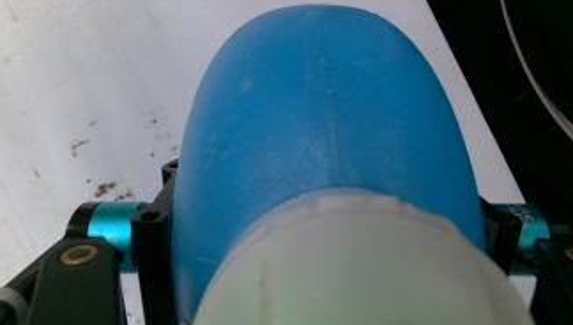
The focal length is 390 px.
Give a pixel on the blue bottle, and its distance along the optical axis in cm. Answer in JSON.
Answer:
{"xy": [324, 140], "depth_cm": 8.4}

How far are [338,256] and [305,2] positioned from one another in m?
0.218

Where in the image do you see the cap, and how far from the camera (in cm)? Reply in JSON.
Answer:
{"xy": [359, 315], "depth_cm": 5.7}

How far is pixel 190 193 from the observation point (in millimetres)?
90

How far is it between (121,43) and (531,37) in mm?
328

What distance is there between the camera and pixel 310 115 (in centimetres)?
8.6

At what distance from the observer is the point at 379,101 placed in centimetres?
9.1

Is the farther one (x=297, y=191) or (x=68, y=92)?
(x=68, y=92)

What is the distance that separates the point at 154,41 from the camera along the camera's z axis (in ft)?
0.814

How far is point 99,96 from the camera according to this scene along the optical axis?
0.818 feet

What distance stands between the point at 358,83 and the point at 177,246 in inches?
2.28

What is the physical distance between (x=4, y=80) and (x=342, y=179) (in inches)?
10.54

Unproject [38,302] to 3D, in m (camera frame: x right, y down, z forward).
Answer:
(-0.045, 0.025, 0.067)

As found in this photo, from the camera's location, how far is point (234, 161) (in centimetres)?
8.5

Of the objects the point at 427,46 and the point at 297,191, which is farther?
the point at 427,46

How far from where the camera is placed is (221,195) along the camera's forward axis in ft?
0.276

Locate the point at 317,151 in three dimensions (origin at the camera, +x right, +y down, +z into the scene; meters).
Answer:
(0.007, -0.002, 0.083)

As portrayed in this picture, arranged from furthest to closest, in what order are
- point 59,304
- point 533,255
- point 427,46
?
point 427,46 > point 533,255 > point 59,304

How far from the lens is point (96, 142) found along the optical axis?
0.820ft
